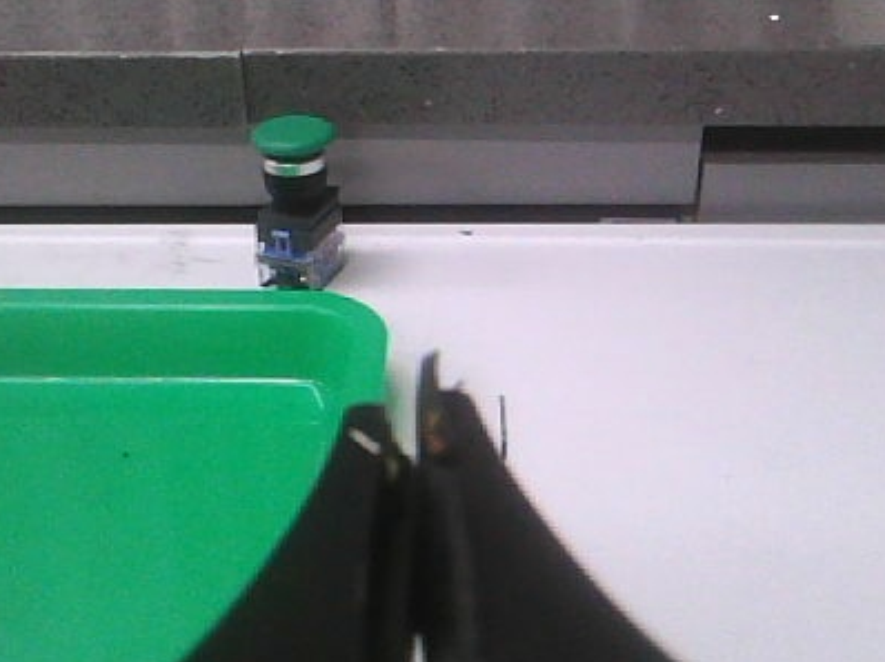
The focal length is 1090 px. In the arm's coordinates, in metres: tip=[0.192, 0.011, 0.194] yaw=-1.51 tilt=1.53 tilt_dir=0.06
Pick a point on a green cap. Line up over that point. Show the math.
Green cap: at (287, 134)
Going straight down, the gripper lands: below the image
Gap right in the image ≈ -0.056 m
Gap up in the image ≈ 0.361 m
Image right, in the arm's axes = (cos(yaw), sin(yaw)) = (cos(-1.51), sin(-1.51)) = (0.061, -0.998)
Image up, in the arm's axes = (-sin(yaw), cos(yaw)) = (0.998, 0.061)
Move = gap right * image right + gap up * image up = -0.056 * (0.061, -0.998) + 0.361 * (0.998, 0.061) = (0.357, 0.078) m
Target = tip + move = (0.192, 0.011) + (0.357, 0.078) = (0.549, 0.089) m
Distance to move = sqrt(0.357^2 + 0.078^2) = 0.365 m
Lined up already (within 0.02 m)? 0.365 >= 0.02, so no
